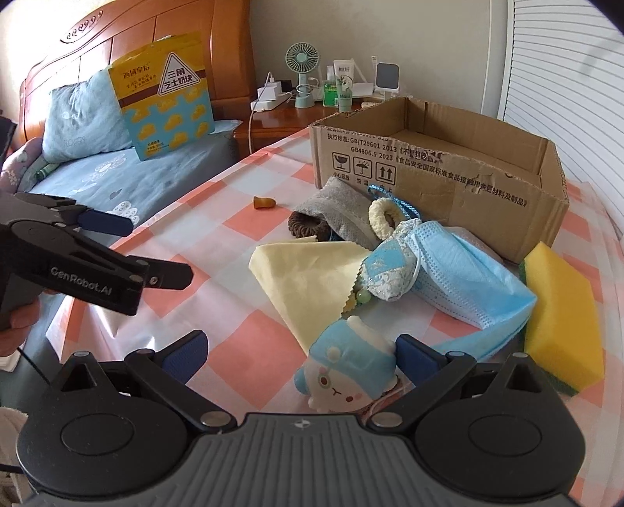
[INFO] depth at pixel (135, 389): 80 millimeters
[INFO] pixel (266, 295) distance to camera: 215 millimeters
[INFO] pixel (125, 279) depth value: 114 millimeters
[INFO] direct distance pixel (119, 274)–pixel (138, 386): 60 millimeters
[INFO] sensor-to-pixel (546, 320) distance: 121 millimeters
